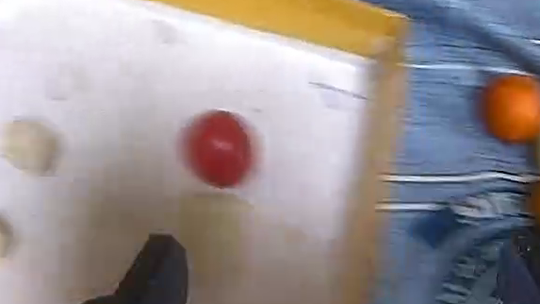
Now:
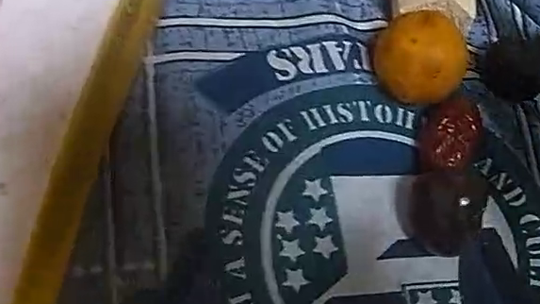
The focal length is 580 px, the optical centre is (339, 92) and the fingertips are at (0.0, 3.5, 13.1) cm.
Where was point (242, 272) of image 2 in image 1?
out of view
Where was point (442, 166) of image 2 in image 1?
out of view
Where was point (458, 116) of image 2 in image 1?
out of view
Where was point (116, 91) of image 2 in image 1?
[362, 241]
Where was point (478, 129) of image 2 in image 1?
out of view
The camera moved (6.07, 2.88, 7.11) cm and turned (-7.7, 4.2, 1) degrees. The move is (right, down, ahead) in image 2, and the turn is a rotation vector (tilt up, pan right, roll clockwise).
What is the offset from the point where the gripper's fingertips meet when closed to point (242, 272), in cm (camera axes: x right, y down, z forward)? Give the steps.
In image 1: out of view, so can't triangulate
Depth by eye ≈ 16.2 cm
Right of the camera ≈ -2.8 cm
Down from the camera ≈ 5.2 cm
From the fingertips = (right, down, depth) − fingertips = (-2.8, 5.2, 16.2) − (0.0, 3.5, 13.1) = (-2.8, 1.7, 3.1) cm
If I closed now, would that point be between the fingertips? no
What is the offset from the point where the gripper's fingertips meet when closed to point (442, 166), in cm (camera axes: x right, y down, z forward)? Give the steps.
In image 1: out of view, so can't triangulate
Depth by eye ≈ 18.4 cm
Right of the camera = (x − centre x) × depth ÷ focal length = (442 − 339) × 18.4 ÷ 580 = 3.3 cm
Down from the camera = (y − centre y) × depth ÷ focal length = (166 − 92) × 18.4 ÷ 580 = 2.3 cm
From the fingertips = (right, down, depth) − fingertips = (3.3, 2.3, 18.4) − (0.0, 3.5, 13.1) = (3.3, -1.2, 5.3) cm
If I closed now, would that point be between the fingertips? no
